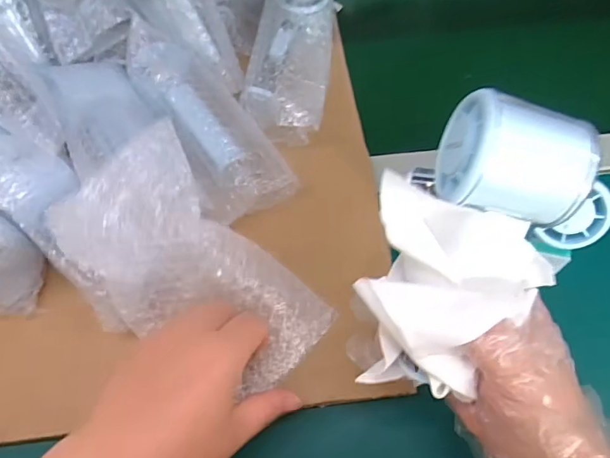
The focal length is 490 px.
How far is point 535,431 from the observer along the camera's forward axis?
0.23m

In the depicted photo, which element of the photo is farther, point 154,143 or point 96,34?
point 96,34

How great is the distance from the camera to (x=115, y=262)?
328 millimetres

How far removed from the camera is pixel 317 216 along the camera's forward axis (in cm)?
44.6

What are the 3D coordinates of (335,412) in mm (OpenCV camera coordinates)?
(23, 142, 379)

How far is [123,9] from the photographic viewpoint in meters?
0.43

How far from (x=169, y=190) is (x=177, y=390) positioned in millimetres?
134

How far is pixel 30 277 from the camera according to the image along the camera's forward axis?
37.3 cm

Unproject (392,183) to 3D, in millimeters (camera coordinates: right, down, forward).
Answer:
(43, -22, 240)

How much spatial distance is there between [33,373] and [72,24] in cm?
29.9

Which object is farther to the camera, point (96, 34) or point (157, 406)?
point (96, 34)

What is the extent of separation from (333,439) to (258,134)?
0.26 m

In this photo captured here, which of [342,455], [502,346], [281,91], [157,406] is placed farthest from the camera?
[281,91]

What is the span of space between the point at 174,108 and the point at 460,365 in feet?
1.02

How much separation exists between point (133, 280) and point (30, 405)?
0.12 m

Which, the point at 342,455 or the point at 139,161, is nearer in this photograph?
the point at 139,161

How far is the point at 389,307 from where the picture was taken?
234mm

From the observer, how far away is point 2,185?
1.178ft

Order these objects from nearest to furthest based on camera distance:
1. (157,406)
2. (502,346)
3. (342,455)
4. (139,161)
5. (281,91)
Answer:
(502,346)
(157,406)
(139,161)
(342,455)
(281,91)

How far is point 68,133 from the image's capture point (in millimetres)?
399

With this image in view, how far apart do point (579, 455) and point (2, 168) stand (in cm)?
40.3

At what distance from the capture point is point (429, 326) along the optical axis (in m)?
0.23

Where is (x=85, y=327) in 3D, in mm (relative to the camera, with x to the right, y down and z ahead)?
(-167, 75, 371)
